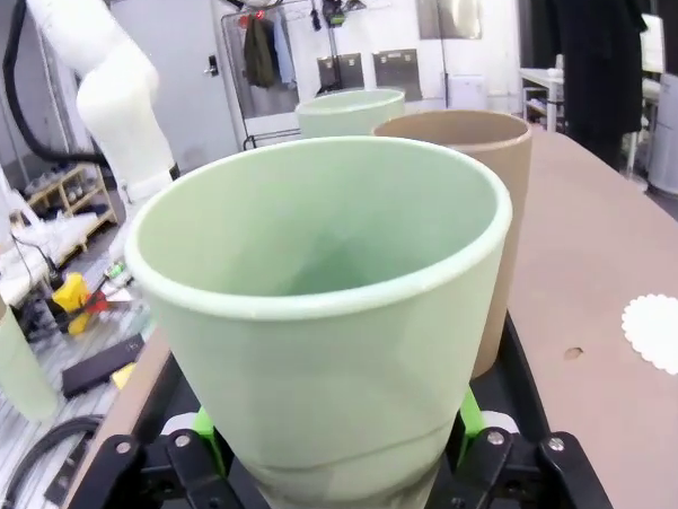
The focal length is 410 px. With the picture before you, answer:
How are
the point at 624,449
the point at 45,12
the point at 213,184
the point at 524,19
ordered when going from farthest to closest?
the point at 524,19
the point at 45,12
the point at 624,449
the point at 213,184

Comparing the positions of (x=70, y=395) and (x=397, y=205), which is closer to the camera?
(x=397, y=205)

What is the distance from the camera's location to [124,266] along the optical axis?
26.09 inches

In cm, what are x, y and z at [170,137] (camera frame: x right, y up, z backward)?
(-173.4, 122.5, -387.6)

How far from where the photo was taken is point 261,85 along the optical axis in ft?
11.603

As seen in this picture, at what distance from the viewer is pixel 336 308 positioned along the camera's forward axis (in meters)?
0.058

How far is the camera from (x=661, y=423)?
0.615 feet

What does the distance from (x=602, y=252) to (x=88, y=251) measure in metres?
3.238

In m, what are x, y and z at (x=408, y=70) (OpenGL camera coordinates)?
(0.661, 1.735, -3.557)

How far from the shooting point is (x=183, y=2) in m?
3.208

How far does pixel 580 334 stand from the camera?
0.272 metres

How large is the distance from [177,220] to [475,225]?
3.03 inches

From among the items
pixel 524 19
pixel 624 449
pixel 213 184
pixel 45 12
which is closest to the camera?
pixel 213 184

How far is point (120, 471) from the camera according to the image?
79 millimetres

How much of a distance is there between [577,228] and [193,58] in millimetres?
3974

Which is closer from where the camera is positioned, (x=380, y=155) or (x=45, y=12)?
(x=380, y=155)

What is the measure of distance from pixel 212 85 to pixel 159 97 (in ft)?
1.935

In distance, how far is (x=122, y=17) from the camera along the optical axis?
3232 mm

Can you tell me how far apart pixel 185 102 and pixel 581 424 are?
4197mm

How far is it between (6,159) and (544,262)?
3351 mm

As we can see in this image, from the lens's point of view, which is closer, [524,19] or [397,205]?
[397,205]

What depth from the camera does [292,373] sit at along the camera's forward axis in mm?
64

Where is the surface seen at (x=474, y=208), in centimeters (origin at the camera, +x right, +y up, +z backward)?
(3.3, 1.2, -9.7)
